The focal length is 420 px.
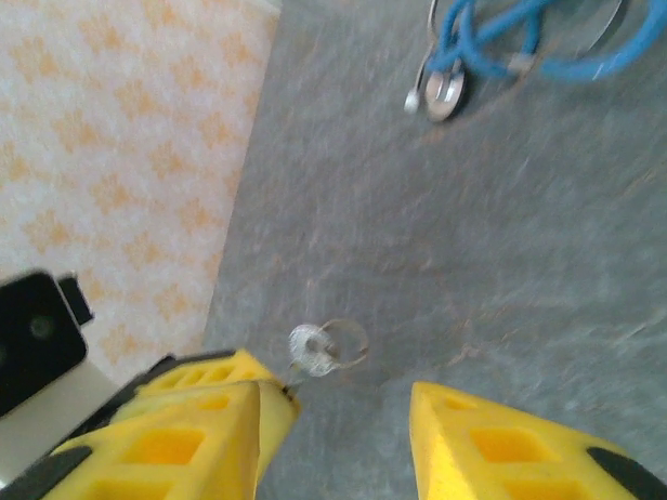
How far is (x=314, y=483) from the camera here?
1.157 ft

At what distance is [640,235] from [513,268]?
0.217 ft

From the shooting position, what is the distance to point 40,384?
0.152 metres

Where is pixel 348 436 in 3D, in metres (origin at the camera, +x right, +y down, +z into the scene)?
(0.012, 0.146, 0.333)

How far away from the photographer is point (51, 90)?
21.89 inches

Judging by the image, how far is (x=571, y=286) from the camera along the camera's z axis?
220 millimetres

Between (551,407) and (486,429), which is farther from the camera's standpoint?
(551,407)

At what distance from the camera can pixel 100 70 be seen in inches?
23.06

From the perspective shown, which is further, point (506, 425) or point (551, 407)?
point (551, 407)

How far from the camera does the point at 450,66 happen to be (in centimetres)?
30.0

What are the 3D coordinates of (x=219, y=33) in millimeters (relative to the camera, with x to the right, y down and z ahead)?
(-185, -351, 675)

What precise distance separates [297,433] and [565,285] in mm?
271

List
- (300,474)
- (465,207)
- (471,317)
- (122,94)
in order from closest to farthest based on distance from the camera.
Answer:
1. (471,317)
2. (465,207)
3. (300,474)
4. (122,94)

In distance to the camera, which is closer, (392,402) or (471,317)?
(471,317)

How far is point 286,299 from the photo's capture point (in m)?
0.450

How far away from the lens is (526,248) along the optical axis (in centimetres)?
24.5

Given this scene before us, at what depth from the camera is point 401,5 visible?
0.394 m

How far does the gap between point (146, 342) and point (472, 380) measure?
54.4 centimetres

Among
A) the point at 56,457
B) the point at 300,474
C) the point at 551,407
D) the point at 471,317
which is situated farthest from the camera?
the point at 300,474

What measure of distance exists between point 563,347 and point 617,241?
60 mm

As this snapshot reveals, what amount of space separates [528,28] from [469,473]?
28.8cm

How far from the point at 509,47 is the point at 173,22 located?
54.9cm

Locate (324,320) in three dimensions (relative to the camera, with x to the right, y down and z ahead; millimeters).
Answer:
(-8, 65, 390)
